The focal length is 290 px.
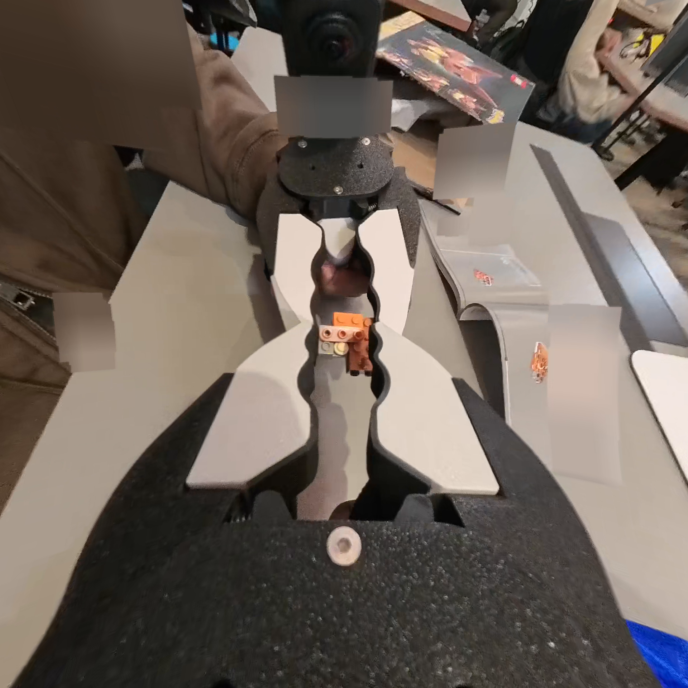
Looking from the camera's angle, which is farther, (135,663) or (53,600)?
(53,600)

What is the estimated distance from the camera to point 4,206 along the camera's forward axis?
0.187m

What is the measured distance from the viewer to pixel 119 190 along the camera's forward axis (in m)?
0.283

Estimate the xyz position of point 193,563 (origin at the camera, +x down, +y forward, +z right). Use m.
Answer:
(0.036, 0.047, -0.025)

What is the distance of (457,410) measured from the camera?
3.26 inches

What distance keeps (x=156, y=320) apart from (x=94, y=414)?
7.9 cm

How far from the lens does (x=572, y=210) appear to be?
0.501 meters

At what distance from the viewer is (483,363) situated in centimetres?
30.0

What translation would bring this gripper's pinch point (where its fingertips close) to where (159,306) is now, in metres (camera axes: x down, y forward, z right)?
(-0.023, 0.095, -0.153)

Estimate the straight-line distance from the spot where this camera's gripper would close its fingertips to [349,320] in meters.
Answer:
0.013

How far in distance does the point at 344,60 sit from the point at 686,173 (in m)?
5.474

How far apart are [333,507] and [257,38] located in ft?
2.322

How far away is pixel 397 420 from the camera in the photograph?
0.079 m

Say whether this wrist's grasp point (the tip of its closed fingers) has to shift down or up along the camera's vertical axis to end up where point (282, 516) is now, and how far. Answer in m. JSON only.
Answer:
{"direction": "down", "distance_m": 0.042}

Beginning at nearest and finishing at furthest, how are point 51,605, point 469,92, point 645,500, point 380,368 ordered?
point 380,368
point 51,605
point 645,500
point 469,92

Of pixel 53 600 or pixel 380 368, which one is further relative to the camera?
pixel 53 600

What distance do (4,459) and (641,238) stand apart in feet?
2.850

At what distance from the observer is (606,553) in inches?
9.47

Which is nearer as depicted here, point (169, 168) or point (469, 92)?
point (169, 168)

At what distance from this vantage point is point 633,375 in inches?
13.78

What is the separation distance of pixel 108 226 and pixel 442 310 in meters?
0.343

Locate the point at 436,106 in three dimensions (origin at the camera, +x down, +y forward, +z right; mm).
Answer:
(-363, 442, 141)

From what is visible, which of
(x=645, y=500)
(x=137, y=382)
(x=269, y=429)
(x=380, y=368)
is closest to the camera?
(x=269, y=429)

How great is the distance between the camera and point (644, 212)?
2.651 m

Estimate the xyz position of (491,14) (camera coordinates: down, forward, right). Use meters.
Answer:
(-3.490, 3.054, 1.556)

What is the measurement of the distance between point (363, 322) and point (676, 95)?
2959 mm

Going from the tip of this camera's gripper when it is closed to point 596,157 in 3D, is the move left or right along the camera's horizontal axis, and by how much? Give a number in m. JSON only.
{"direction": "right", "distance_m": 0.563}
